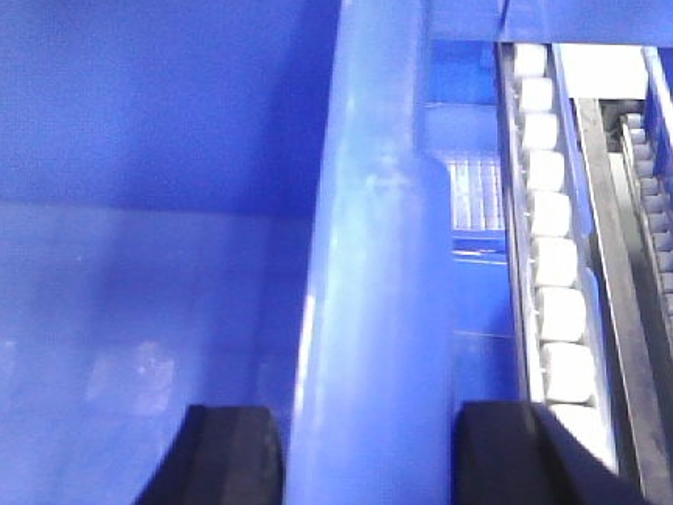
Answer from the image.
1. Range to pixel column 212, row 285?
approx. 0.310 metres
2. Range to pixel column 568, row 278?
approx. 0.419 metres
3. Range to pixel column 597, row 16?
approx. 0.507 metres
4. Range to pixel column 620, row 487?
approx. 0.088 metres
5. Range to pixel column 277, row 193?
approx. 0.324 metres
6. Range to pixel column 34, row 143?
approx. 0.297 metres
